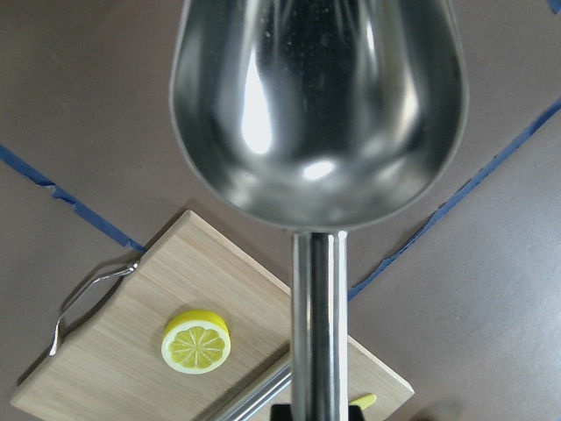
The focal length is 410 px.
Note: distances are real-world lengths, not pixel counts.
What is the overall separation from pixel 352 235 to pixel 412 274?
84 mm

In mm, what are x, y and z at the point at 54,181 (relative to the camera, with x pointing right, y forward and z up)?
(-175, 313, 22)

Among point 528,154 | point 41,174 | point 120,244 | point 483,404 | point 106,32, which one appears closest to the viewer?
point 106,32

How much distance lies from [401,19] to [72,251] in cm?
32.0

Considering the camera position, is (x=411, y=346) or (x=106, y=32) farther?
(x=411, y=346)

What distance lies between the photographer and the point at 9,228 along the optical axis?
0.318 metres

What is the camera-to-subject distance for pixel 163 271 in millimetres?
339

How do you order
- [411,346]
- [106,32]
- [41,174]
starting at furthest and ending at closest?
1. [411,346]
2. [41,174]
3. [106,32]

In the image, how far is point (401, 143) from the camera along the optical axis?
10.3cm

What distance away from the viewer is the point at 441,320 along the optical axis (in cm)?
44.4

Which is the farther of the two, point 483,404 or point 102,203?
point 483,404

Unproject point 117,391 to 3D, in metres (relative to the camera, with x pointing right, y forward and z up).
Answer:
(-0.151, 0.373, -0.168)

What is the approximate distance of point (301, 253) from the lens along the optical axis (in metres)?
0.106

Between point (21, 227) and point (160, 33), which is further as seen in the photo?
point (21, 227)

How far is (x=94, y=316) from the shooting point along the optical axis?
0.348 m

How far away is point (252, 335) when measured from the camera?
38.1 centimetres

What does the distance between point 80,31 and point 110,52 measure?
2.3cm

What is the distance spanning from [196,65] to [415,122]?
0.197 feet

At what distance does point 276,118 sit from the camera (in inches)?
3.77

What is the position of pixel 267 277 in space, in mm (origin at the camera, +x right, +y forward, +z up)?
(-12, 365, -62)

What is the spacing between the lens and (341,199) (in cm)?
10.1

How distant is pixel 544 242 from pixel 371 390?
24.5 centimetres

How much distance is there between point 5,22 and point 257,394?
0.360 meters
